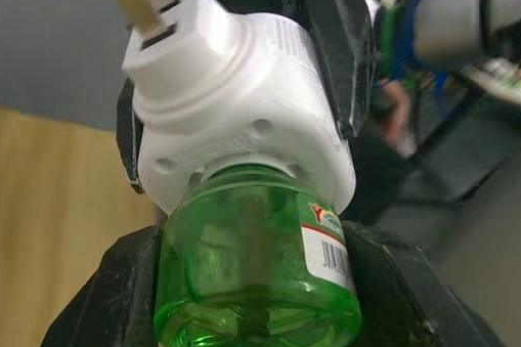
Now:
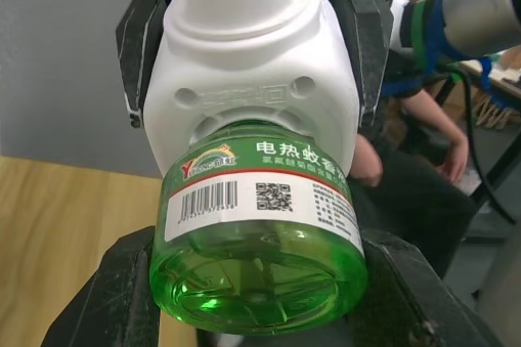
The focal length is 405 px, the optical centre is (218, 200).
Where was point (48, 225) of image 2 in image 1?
[15, 180]
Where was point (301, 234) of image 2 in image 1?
moved
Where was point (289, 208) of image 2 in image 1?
moved
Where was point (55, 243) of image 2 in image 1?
[24, 199]
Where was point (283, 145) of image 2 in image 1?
moved
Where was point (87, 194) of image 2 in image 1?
[53, 148]
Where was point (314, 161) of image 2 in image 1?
moved
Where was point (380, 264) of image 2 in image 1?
on the gripper
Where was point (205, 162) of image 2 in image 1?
moved
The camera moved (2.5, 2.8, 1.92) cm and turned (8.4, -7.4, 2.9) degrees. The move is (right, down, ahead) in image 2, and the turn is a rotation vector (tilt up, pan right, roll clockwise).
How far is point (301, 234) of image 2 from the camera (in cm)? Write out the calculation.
Same point in image 1: it moved, so can't triangulate
Depth ≈ 6.5 cm
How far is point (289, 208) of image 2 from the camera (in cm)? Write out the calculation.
Same point in image 1: it moved, so can't triangulate
Depth ≈ 6.7 cm
